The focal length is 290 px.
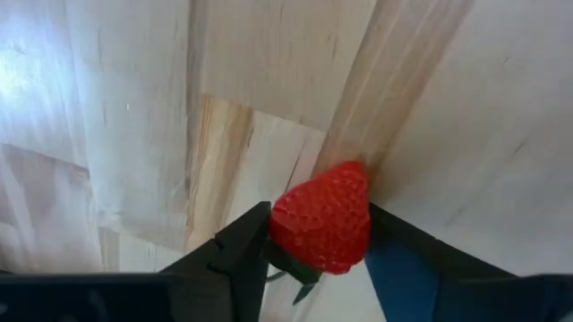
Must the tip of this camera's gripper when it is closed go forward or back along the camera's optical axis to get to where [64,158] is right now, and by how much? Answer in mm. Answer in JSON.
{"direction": "forward", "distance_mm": 22}

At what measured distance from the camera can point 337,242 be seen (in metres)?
0.085

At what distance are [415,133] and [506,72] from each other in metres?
0.030

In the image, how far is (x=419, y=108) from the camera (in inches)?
3.65

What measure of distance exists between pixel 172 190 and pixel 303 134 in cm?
6.5

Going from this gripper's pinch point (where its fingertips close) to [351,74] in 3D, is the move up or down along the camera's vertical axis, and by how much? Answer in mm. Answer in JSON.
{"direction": "up", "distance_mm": 47}

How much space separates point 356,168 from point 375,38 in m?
0.041

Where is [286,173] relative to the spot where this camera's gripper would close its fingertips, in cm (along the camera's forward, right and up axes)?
(0.2, -1.1, 1.5)

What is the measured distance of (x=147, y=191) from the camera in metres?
0.130

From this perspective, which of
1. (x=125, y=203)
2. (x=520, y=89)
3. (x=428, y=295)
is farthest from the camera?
(x=125, y=203)

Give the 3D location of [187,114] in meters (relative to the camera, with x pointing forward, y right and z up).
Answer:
(0.108, -0.038, 0.018)

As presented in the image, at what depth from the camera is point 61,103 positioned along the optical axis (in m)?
0.118

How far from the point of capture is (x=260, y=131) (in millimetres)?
105

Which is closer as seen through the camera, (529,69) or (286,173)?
(529,69)

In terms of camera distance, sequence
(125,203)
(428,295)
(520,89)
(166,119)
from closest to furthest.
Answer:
(428,295)
(520,89)
(166,119)
(125,203)

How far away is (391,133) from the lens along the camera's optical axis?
98 millimetres

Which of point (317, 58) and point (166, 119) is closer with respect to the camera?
point (317, 58)

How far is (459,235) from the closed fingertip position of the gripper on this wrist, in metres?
0.058

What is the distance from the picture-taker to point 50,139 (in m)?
0.128

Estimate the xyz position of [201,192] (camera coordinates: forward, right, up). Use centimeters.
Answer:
(12.4, -3.7, -1.2)

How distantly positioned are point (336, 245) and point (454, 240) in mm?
59

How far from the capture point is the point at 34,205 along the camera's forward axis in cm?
15.3

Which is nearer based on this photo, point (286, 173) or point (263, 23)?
point (263, 23)

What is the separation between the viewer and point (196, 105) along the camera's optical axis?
0.106 m

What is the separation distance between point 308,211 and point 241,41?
5.8cm

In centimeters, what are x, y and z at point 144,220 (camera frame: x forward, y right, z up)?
(13.9, -7.0, -2.7)

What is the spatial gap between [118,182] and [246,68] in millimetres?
84
